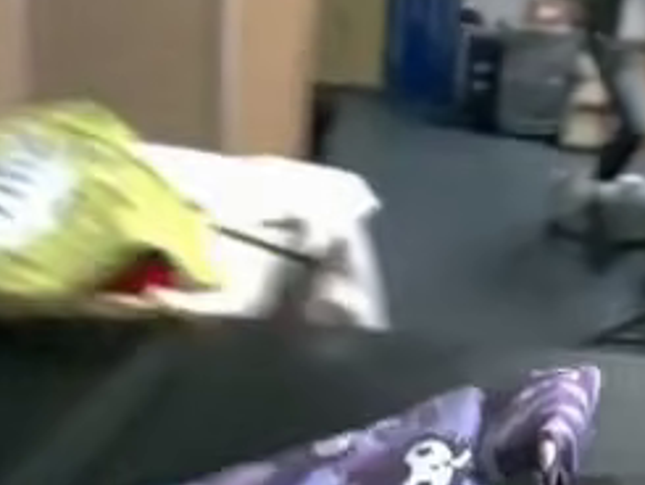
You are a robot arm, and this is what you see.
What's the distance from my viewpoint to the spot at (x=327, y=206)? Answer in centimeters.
Around 109.0 cm.

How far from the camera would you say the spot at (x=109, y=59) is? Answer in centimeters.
Close to 225.1 cm.

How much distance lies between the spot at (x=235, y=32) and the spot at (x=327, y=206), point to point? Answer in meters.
Best guess: 1.195 m.

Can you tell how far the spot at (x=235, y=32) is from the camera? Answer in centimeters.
Roughly 217.8 cm from the viewpoint.

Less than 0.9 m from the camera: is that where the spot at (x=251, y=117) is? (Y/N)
N

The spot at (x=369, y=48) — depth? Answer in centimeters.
Depth: 807.7 cm.

